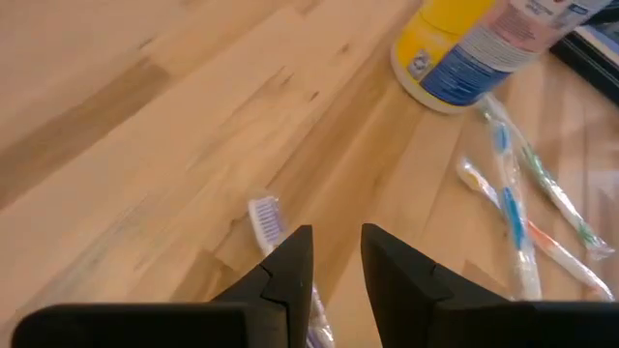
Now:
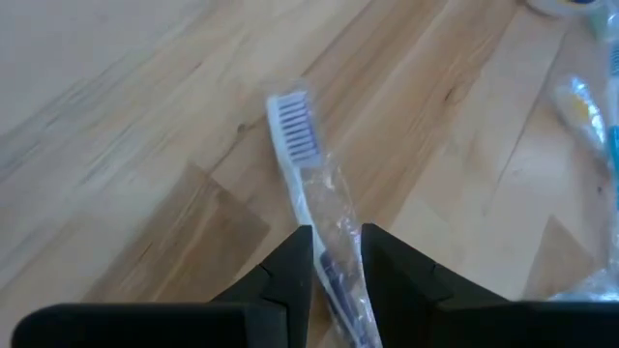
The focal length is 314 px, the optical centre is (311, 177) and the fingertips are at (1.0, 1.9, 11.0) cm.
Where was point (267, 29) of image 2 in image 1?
[245, 157]
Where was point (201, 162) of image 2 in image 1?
[208, 247]
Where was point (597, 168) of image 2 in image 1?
[501, 219]
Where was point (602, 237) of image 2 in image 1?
[510, 270]
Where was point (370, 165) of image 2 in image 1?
[321, 239]
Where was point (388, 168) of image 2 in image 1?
[334, 239]
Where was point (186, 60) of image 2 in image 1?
[194, 185]
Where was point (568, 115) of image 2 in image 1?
[468, 184]
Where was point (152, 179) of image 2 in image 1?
[177, 262]
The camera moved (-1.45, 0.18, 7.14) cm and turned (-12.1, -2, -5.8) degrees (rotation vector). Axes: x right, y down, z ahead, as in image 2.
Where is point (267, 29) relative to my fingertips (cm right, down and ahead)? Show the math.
In image 1: (245, 157)
Lens distortion: small
Corrected for the turn = (245, 157) rotated by (12.1, 2, 5.8) degrees = (260, 83)
Disparity in y = 83 − 29 = 54 px
Pixels from centre = 83 − 177 = -94 px
Depth = (focal length × move down − pixels from centre × move ahead) ÷ disparity = (314 × 0.18 − (-94) × 7.14) ÷ 54 = (56.52 − (-671.16)) ÷ 54 = 727.68 ÷ 54 = 13.5 cm
Right of the camera = (x − centre x) × depth ÷ focal length = (267 − 311) × 13.5 ÷ 314 = -1.9 cm
Down from the camera = (y − centre y) × depth ÷ focal length = (29 − 177) × 13.5 ÷ 314 = -6.4 cm
Offset = (right, down, depth) − fingertips = (-1.9, -6.4, 13.5) − (1.0, 1.9, 11.0) = (-2.9, -8.3, 2.5) cm
Between the fingers? no
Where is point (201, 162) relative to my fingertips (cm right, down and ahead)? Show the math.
In image 1: (208, 247)
Lens distortion: small
Corrected for the turn = (208, 247) rotated by (12.1, 2, 5.8) degrees = (219, 169)
Disparity in x = 219 − 201 = 18 px
Pixels from centre = 219 − 311 = -92 px
Depth = (focal length × move right − pixels from centre × move ahead) ÷ disparity = (314 × (-1.45) − (-92) × 7.14) ÷ 18 = (-455.3 − (-656.88)) ÷ 18 = 201.58 ÷ 18 = 11.2 cm
Right of the camera = (x − centre x) × depth ÷ focal length = (201 − 311) × 11.2 ÷ 314 = -3.9 cm
Down from the camera = (y − centre y) × depth ÷ focal length = (162 − 177) × 11.2 ÷ 314 = -0.5 cm
Offset = (right, down, depth) − fingertips = (-3.9, -0.5, 11.2) − (1.0, 1.9, 11.0) = (-4.9, -2.4, 0.2) cm
Between the fingers? no
